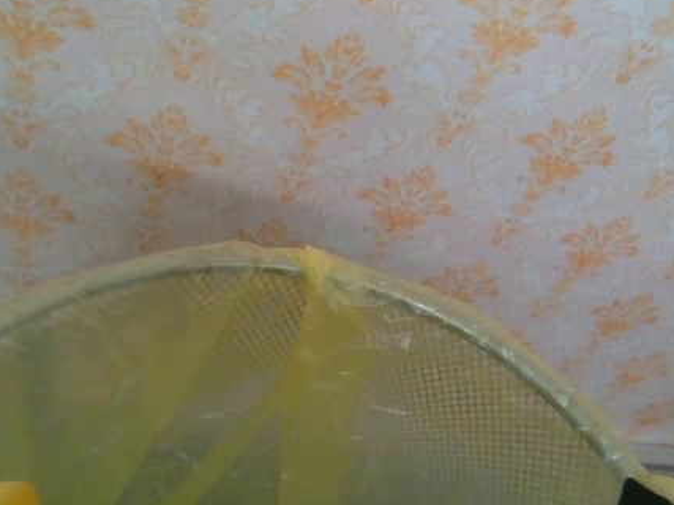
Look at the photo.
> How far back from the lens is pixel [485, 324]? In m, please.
0.233
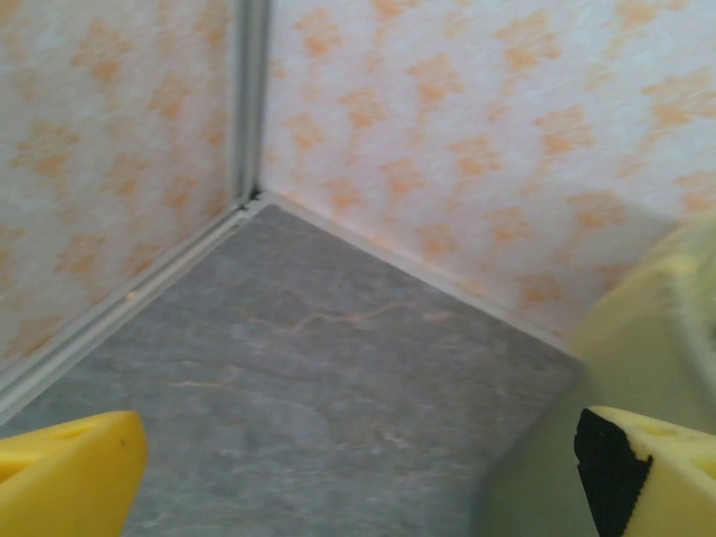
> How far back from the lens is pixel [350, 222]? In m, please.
0.627
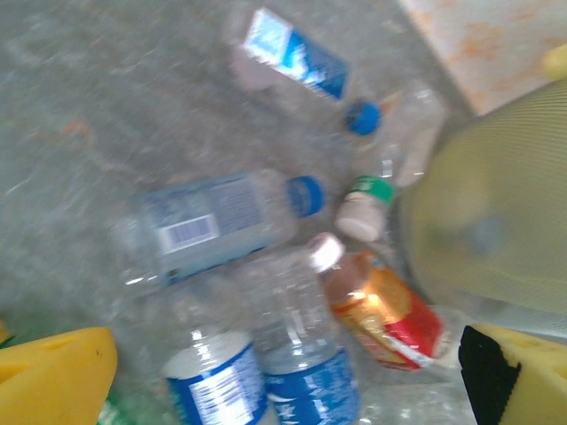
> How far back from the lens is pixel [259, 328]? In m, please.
0.232
